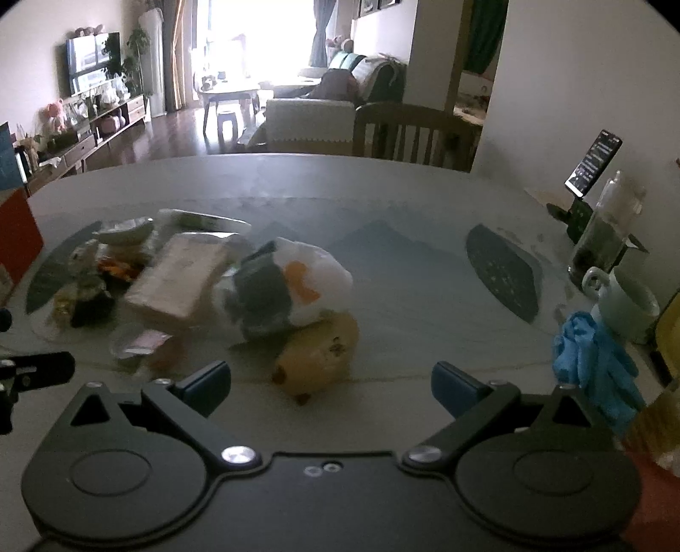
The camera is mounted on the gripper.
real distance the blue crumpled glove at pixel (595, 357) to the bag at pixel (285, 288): 29.0 cm
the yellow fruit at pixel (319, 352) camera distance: 20.5 cm
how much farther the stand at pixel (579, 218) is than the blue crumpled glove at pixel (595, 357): 19.4 cm
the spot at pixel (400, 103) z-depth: 92.7 cm
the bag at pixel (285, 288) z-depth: 22.2 cm
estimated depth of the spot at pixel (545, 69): 55.3 cm
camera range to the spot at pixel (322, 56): 358.8 cm
